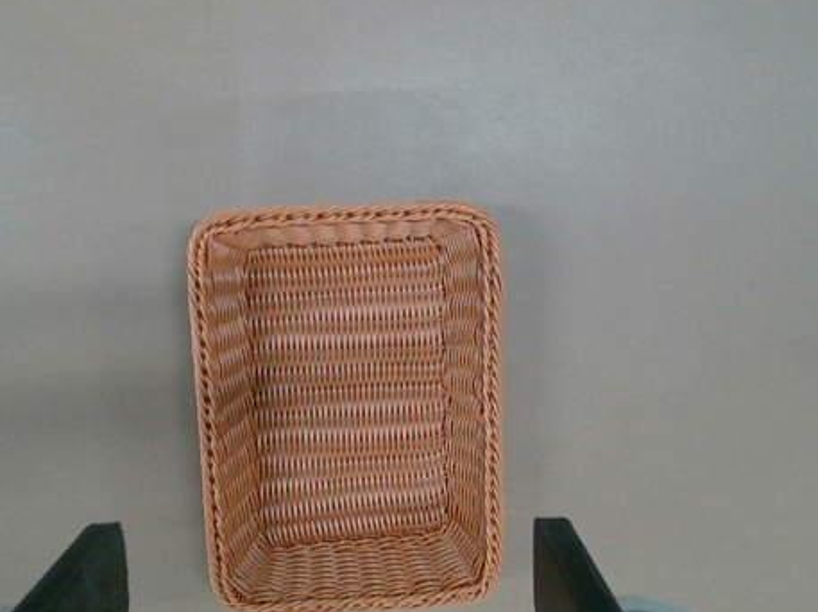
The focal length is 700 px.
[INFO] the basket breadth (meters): 0.24
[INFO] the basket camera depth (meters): 0.60
